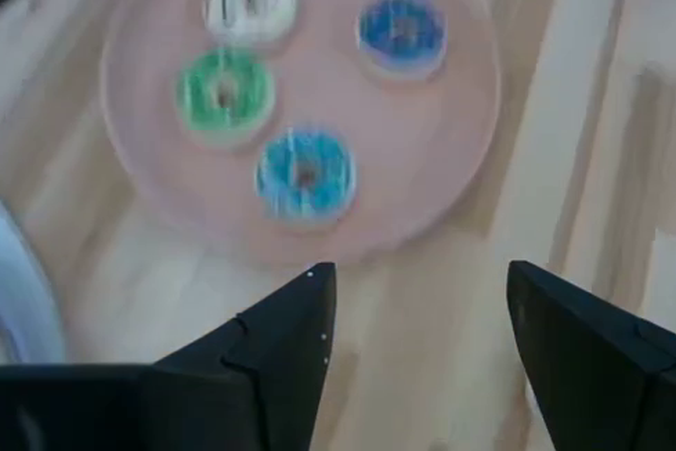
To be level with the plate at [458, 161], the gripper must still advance 12 centimetres.
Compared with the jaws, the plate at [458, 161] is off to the right.
